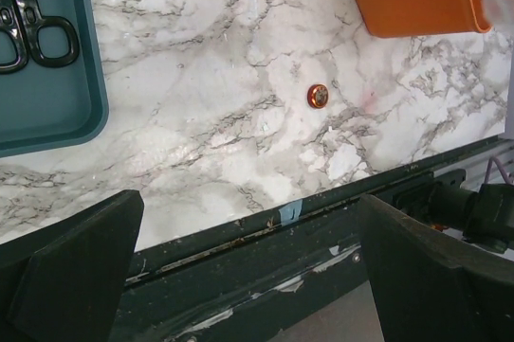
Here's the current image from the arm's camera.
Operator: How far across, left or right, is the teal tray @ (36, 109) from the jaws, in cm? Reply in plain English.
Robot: About 14.6 cm left.
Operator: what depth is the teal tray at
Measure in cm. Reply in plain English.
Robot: Somewhere near 24.9 cm.
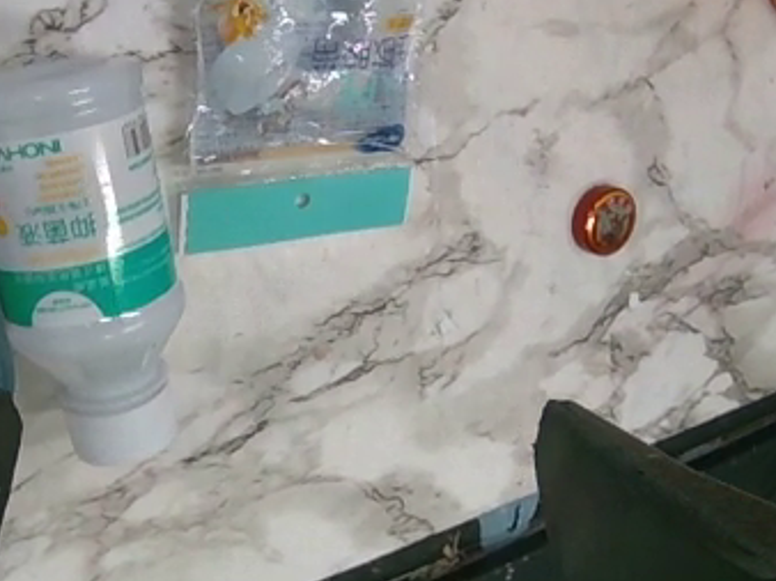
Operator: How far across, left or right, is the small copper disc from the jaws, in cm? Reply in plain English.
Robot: About 11.7 cm right.
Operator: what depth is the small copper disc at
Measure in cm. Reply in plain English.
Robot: Somewhere near 32.7 cm.
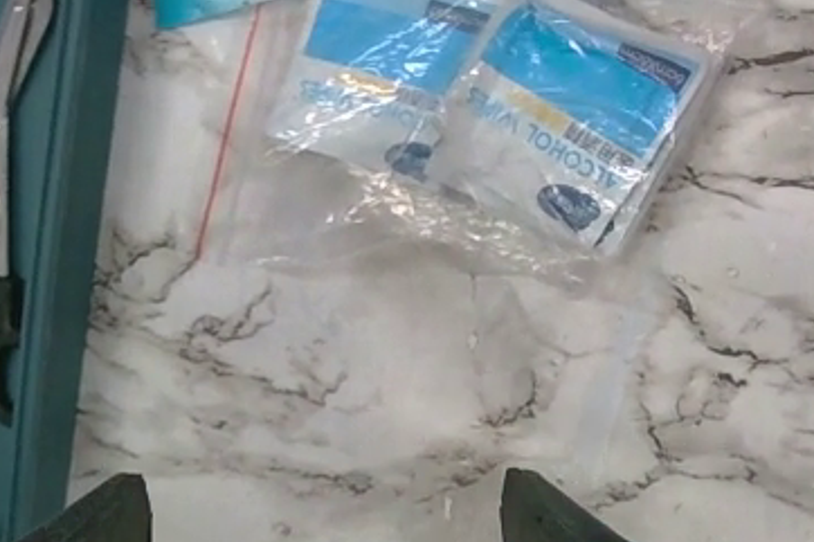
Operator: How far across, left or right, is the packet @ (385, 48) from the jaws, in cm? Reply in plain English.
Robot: About 1.4 cm right.
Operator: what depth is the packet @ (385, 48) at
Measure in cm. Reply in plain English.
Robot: Somewhere near 21.8 cm.
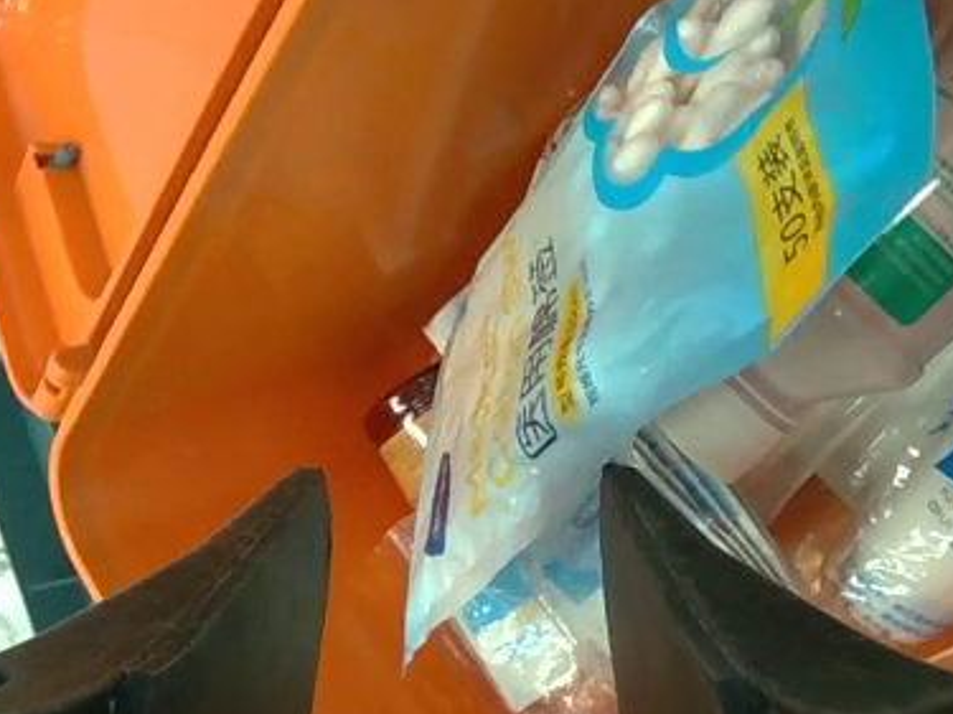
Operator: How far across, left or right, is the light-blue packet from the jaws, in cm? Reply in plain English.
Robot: About 3.7 cm right.
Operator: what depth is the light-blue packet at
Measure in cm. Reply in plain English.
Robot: Somewhere near 12.6 cm.
